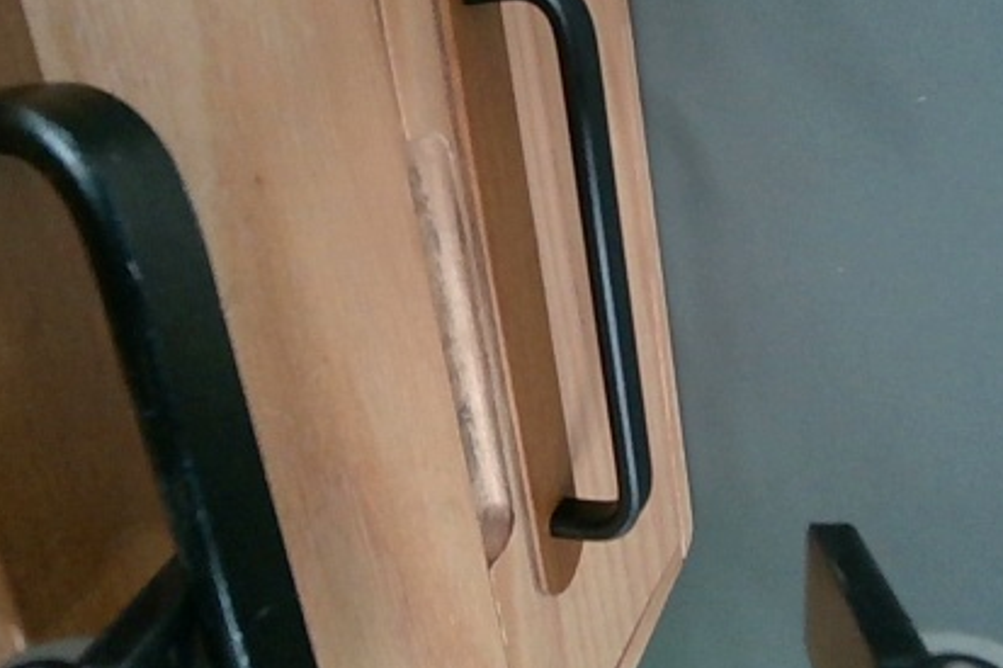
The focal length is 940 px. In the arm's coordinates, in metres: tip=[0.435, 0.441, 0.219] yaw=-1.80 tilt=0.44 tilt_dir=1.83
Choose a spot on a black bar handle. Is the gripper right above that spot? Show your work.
Black bar handle: pixel (78, 134)
Where the gripper would land: (792, 167)
Error right in the picture: about -0.036 m
Error up in the picture: about 0.076 m
Picture right, in the arm's axes = (cos(yaw), sin(yaw)) = (cos(-1.80), sin(-1.80)) = (-0.227, -0.974)
Picture up, in the arm's axes = (-sin(yaw), cos(yaw)) = (0.974, -0.227)
Move = error right * picture right + error up * picture up = -0.036 * (-0.227, -0.974) + 0.076 * (0.974, -0.227) = (0.082, 0.018) m
Target = tip + move = (0.435, 0.441) + (0.082, 0.018) = (0.517, 0.459) m
Length of the move = sqrt(0.082^2 + 0.018^2) = 0.084 m
Lined up (within 0.02 m)? 0.084 >= 0.02, so no
